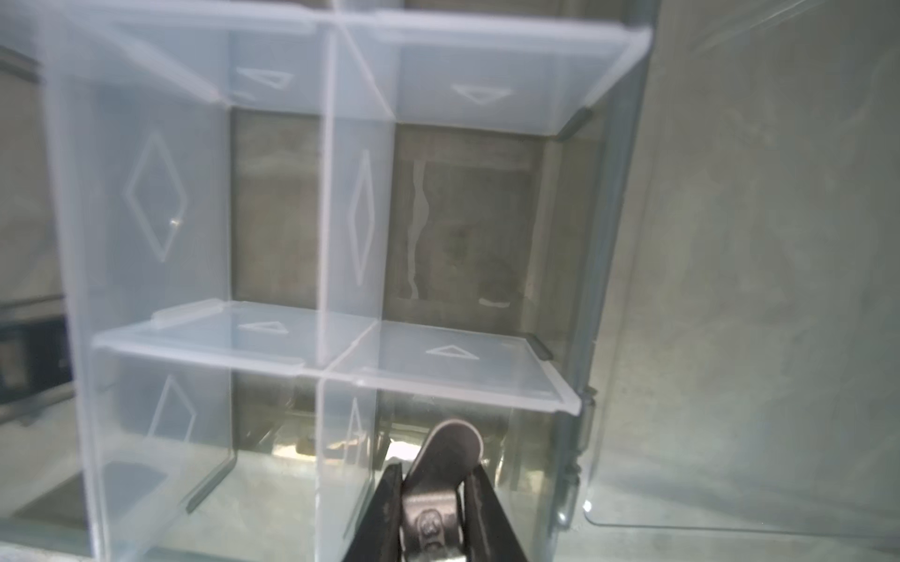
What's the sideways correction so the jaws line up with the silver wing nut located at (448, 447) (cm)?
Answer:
Probably 0.5 cm right.
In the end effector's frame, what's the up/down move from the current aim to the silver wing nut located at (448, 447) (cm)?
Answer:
Target offset 1.4 cm up.
